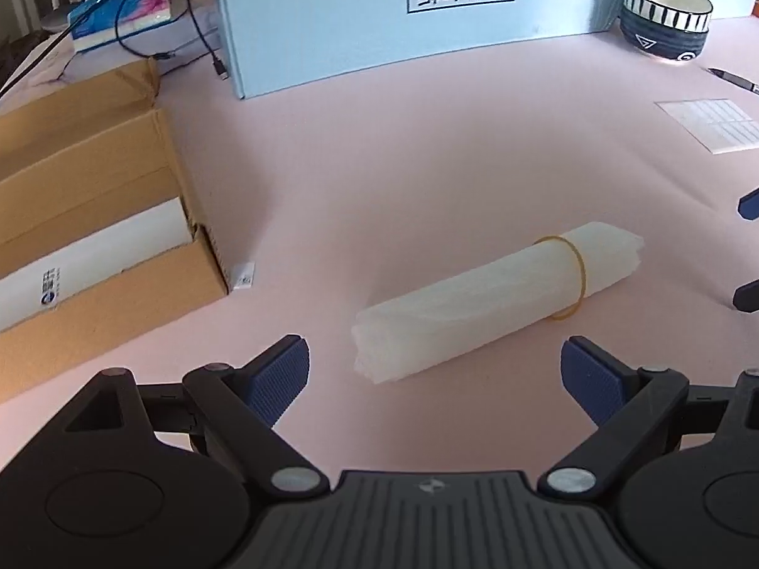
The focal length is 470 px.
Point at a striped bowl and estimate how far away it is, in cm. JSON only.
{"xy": [666, 17], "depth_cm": 44.4}
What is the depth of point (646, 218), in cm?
29.0
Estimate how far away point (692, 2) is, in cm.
47.1
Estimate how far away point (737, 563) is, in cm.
3.4
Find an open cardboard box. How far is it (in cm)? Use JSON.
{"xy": [72, 224], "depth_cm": 27.6}
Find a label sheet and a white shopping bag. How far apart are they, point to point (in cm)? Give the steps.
Label sheet: at (719, 125), depth ≈ 38.9 cm
White shopping bag: at (493, 299), depth ≈ 21.2 cm
Difference across the image ≈ 28.6 cm
Depth difference = 38.9 - 21.2 = 17.7 cm
Total distance = sqrt(difference across the image^2 + depth difference^2) = sqrt(28.6^2 + 17.7^2) = 33.6 cm
